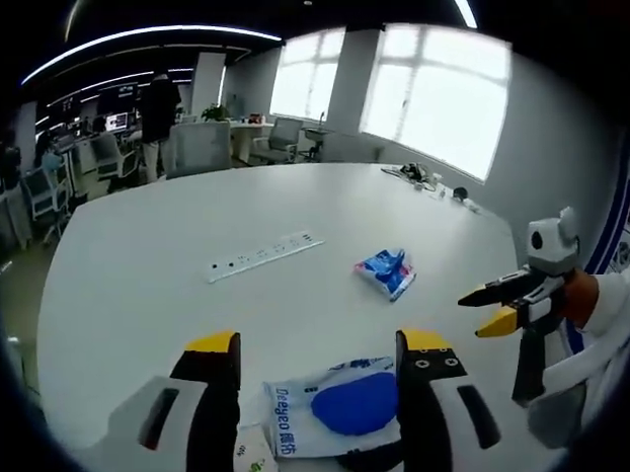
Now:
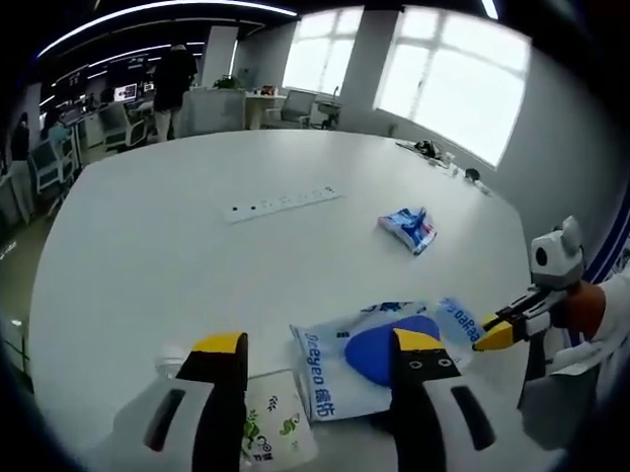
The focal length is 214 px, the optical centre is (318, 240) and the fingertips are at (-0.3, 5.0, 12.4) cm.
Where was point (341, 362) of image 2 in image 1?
[308, 413]
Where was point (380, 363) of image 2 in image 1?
[343, 415]
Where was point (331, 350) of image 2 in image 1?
[299, 402]
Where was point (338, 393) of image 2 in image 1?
[302, 438]
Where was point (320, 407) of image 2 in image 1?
[284, 447]
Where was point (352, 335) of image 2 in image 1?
[320, 390]
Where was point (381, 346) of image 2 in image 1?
[346, 400]
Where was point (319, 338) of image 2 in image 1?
[289, 392]
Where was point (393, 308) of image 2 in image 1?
[362, 365]
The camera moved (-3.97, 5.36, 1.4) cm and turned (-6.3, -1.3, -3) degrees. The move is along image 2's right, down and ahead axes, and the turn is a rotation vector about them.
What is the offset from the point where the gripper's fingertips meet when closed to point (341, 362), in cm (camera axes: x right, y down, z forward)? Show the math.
Same point in image 1: (308, 413)
Lens distortion: too large to triangulate
Estimated depth ~ 18.9 cm
Right of the camera ~ 2.3 cm
Down from the camera ~ 12.3 cm
From the fingertips = (right, down, depth) - fingertips = (2.3, 12.3, 18.9) - (-0.3, 5.0, 12.4) = (2.6, 7.3, 6.5) cm
Would closing now pinch that exact spot? no
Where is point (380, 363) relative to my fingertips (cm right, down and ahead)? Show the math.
Same point in image 1: (343, 415)
Lens distortion: too large to triangulate
Estimated depth ~ 18.0 cm
Right of the camera ~ 6.1 cm
Down from the camera ~ 12.2 cm
From the fingertips = (right, down, depth) - fingertips = (6.1, 12.2, 18.0) - (-0.3, 5.0, 12.4) = (6.4, 7.2, 5.6) cm
Would closing now pinch that exact spot? no
